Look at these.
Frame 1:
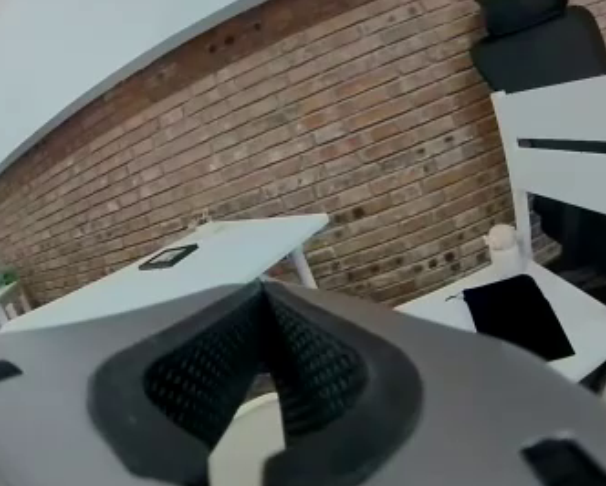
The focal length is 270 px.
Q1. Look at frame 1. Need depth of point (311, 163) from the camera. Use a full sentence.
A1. Point (311, 163) lies at roughly 905 mm from the camera.

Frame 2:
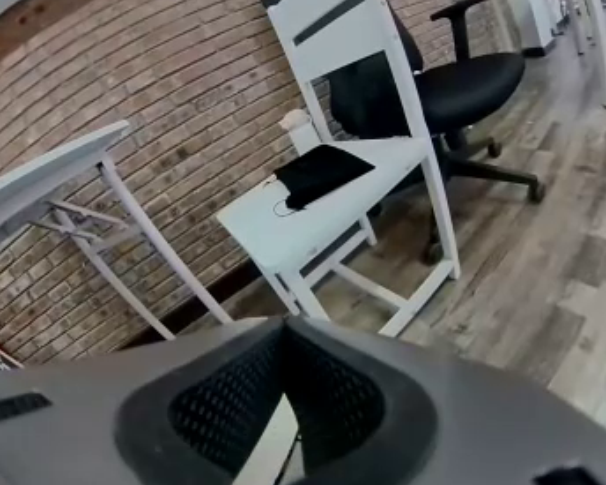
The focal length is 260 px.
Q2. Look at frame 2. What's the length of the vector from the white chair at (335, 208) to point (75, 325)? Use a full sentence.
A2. The vector from the white chair at (335, 208) to point (75, 325) has a length of 1120 mm.

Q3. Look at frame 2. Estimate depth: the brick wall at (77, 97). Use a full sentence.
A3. Seen from the camera, the brick wall at (77, 97) lies at a depth of 628 mm.

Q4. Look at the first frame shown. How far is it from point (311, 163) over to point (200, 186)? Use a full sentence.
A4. The straight-line distance between point (311, 163) and point (200, 186) is 431 mm.

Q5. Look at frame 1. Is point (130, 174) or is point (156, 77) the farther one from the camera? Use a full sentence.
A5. Seen from the camera, of point (130, 174) and point (156, 77) the further one is point (130, 174).

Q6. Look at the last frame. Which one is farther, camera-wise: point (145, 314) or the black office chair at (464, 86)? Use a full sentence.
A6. Out of point (145, 314) and the black office chair at (464, 86), the one further from the camera is point (145, 314).

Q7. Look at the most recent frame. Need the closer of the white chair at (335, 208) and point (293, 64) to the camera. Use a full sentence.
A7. Of point (293, 64) and the white chair at (335, 208), the one nearer the lens is the white chair at (335, 208).

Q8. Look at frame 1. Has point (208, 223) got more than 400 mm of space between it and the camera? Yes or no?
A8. yes

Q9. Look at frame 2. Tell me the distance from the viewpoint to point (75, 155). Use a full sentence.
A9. The estimated depth of point (75, 155) from the camera is 379 mm.

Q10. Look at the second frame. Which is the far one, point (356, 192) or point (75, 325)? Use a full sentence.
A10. Out of point (356, 192) and point (75, 325), the one further from the camera is point (75, 325).

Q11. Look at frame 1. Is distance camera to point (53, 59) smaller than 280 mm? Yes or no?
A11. no

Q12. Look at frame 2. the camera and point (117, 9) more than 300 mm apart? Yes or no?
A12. yes

